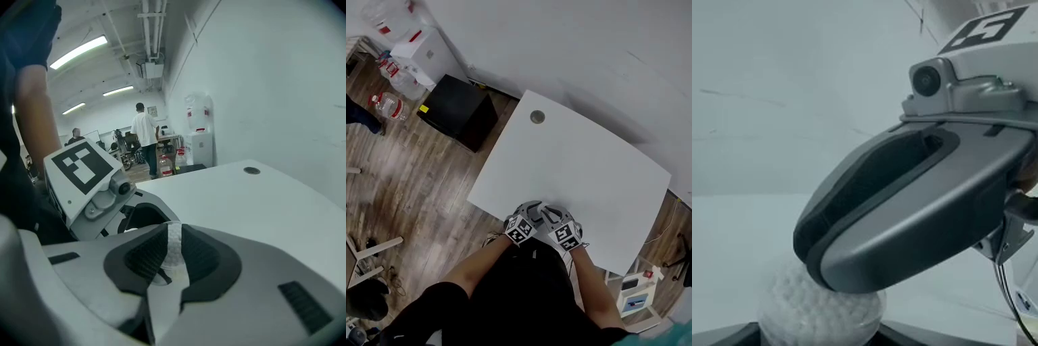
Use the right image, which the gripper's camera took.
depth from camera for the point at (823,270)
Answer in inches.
It's about 2.1 inches away.
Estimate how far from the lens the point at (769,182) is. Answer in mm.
About 692 millimeters.
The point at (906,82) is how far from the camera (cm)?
It's 133.0 centimeters away.
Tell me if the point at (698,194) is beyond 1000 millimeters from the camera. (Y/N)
N.
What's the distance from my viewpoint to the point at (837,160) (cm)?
I'd say 95.6 centimeters.
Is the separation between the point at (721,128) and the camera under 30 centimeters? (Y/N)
N.
